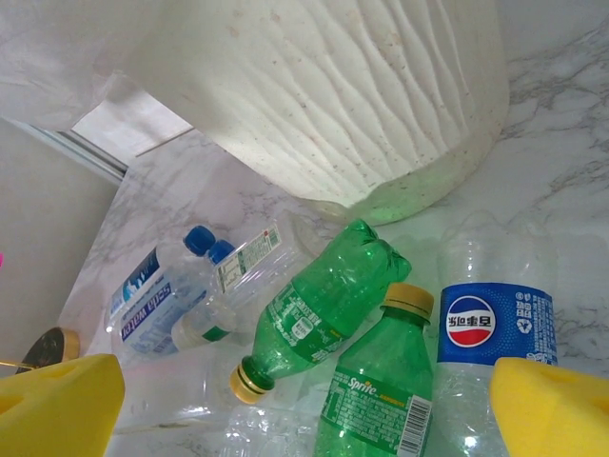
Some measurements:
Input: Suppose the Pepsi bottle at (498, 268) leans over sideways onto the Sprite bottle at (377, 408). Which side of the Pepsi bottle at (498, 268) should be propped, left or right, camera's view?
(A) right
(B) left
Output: B
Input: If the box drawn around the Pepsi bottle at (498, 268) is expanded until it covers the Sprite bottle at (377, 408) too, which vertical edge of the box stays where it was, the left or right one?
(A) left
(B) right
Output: B
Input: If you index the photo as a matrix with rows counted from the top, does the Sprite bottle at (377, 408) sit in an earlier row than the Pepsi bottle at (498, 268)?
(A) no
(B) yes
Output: A
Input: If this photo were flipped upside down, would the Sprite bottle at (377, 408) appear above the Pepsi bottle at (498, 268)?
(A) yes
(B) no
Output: A
